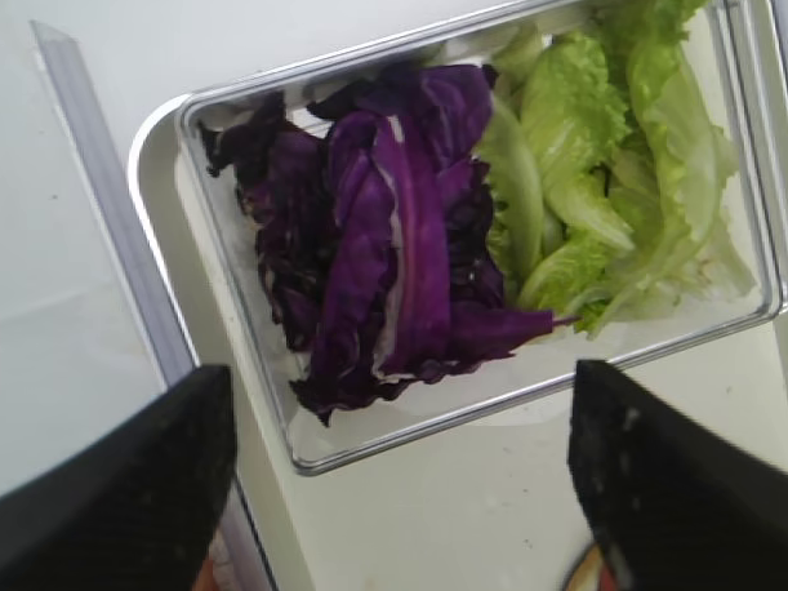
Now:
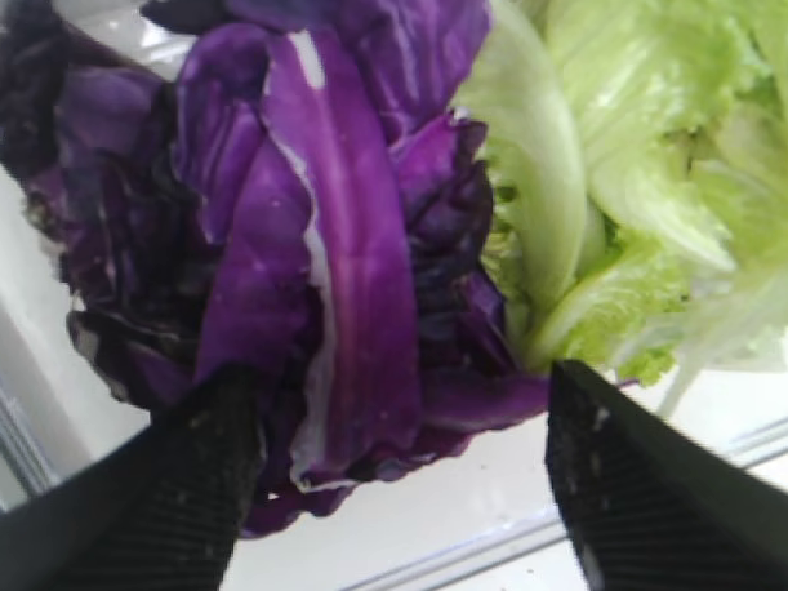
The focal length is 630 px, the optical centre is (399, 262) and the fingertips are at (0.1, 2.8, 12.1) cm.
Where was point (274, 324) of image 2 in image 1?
[370, 269]
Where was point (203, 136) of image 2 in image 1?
[339, 167]
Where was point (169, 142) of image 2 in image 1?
[322, 170]
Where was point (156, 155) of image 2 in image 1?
[315, 177]
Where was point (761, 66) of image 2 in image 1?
[626, 129]
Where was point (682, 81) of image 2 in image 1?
[592, 139]
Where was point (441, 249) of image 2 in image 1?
[463, 230]
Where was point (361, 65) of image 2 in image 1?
[422, 132]
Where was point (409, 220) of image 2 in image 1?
[445, 215]
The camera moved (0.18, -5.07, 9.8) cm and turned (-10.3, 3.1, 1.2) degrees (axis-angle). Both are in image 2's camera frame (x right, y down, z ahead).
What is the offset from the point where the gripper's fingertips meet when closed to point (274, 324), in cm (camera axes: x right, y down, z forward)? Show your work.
In image 1: (370, 269)
Lens distortion: small
Corrected for the turn = (370, 269) rotated by (10.3, -3.1, -1.2) degrees = (334, 155)
Disparity in y = 155 - 324 = -169 px
Pixels from centre = 155 - 262 = -107 px
Depth = (focal length * move down - pixels from centre * move ahead) / disparity = (630 * (-5.07) - (-107) * 9.8) / (-169) = (-3194.1 - (-1048.6)) / (-169) = -2145.5 / (-169) = 12.7 cm
Right of the camera = (x - centre x) * depth / focal length = (274 - 399) * 12.7 / 630 = -2.5 cm
Down from the camera = (y - centre y) * depth / focal length = (324 - 262) * 12.7 / 630 = 1.2 cm
Offset = (right, down, depth) - fingertips = (-2.5, 1.2, 12.7) - (0.1, 2.8, 12.1) = (-2.6, -1.6, 0.6) cm
Is that point where the fingertips would close? maybe
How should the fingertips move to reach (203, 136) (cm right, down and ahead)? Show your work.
In image 1: (339, 167)
Lens distortion: small
Corrected for the turn = (339, 167) rotated by (10.3, -3.1, -1.2) degrees = (297, 47)
Disparity in x = 297 - 203 = 94 px
Pixels from centre = 297 - 399 = -102 px
Depth = (focal length * move right - pixels from centre * move ahead) / disparity = (630 * 0.18 - (-102) * 9.8) / 94 = (113.4 - (-999.6)) / 94 = 1113 / 94 = 11.8 cm
Right of the camera = (x - centre x) * depth / focal length = (203 - 399) * 11.8 / 630 = -3.7 cm
Down from the camera = (y - centre y) * depth / focal length = (136 - 262) * 11.8 / 630 = -2.4 cm
Offset = (right, down, depth) - fingertips = (-3.7, -2.4, 11.8) - (0.1, 2.8, 12.1) = (-3.8, -5.2, -0.3) cm
Is that point where the fingertips would close? no
